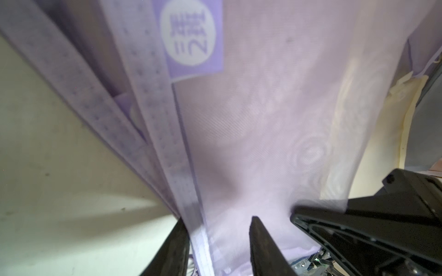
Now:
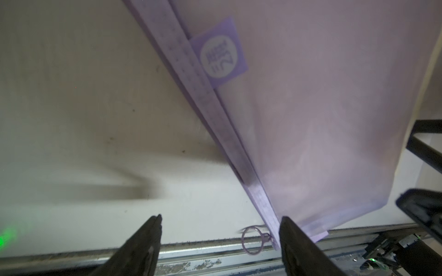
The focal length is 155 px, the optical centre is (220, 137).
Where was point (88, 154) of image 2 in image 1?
out of view
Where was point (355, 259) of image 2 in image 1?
[303, 265]
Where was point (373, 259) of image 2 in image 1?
[316, 259]
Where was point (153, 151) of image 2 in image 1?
[81, 214]
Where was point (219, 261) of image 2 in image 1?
out of view
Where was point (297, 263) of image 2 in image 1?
on the gripper
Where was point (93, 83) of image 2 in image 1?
out of view
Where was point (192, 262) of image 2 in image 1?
out of view
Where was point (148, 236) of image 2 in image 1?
on the gripper
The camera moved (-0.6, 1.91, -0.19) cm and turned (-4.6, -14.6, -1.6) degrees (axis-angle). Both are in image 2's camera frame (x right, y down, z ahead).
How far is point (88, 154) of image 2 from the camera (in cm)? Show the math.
In image 1: out of view, so can't triangulate
Depth by eye ≈ 8.6 cm
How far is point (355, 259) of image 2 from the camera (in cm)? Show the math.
In image 1: (303, 265)
Lens distortion: small, but non-square pixels can throw off triangulation
Depth by eye ≈ 29.1 cm
